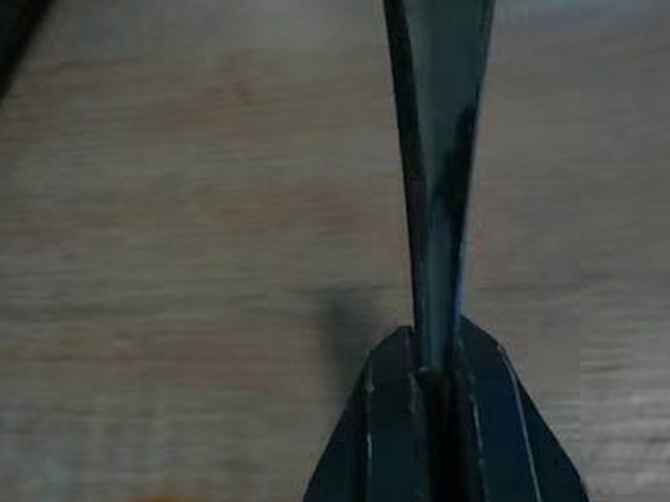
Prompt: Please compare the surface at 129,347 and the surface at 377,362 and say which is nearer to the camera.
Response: The surface at 377,362

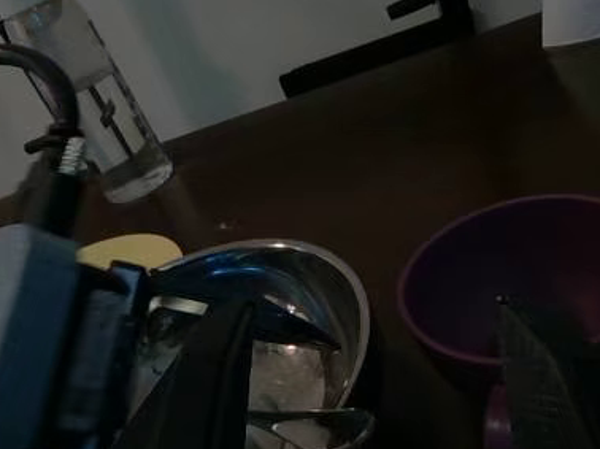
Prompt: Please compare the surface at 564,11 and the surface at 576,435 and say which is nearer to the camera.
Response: The surface at 576,435

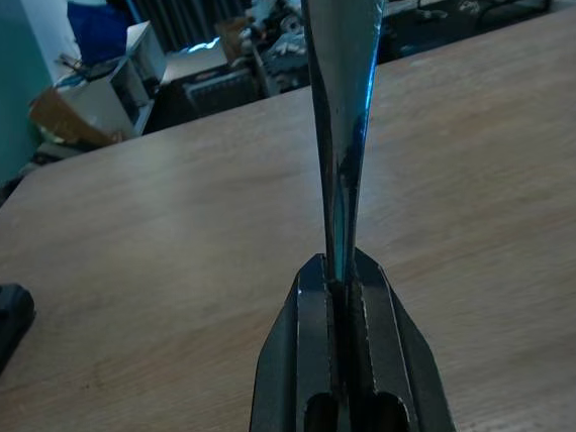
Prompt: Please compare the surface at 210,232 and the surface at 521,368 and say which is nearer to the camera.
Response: The surface at 521,368

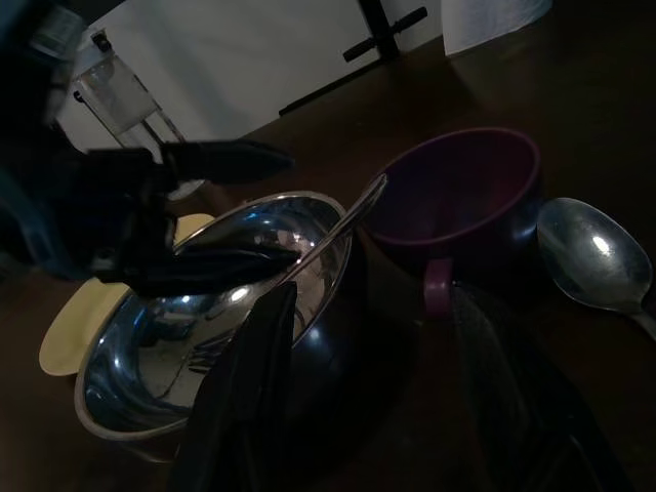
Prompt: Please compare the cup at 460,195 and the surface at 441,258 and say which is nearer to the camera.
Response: The surface at 441,258

